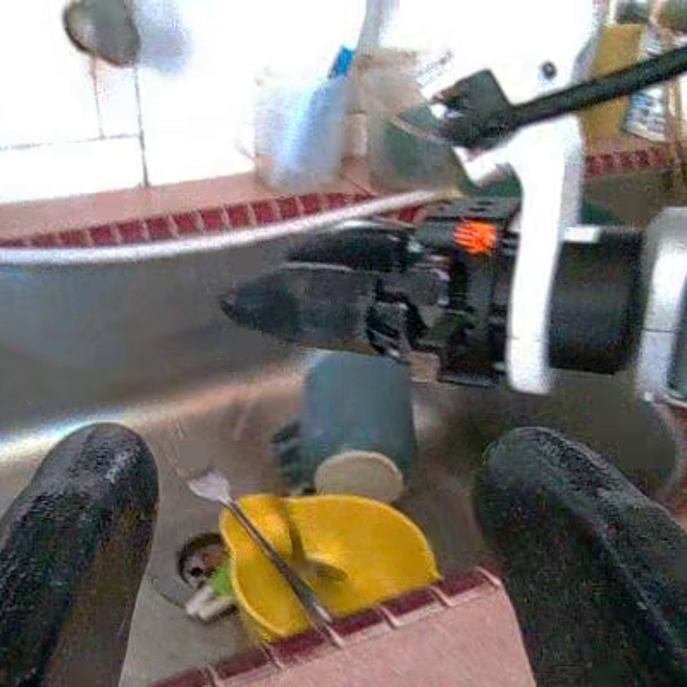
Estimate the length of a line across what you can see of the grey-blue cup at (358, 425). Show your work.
True span ≈ 7.6 cm
Opposite edges: (299, 419), (413, 432)
Span in pixels = √((413 − 299)² + (432 − 419)²) = 115 px
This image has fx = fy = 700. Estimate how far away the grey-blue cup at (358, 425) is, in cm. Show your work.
Distance = focal length × true span / span in pixels = 700 × 7.6 / 115 = 46.3 cm
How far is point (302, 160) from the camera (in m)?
0.498
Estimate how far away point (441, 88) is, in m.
0.200
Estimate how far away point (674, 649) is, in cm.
6.2
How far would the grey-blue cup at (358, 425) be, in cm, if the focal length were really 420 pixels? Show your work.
Distance = focal length × true span / span in pixels = 420 × 7.6 / 115 = 27.8 cm
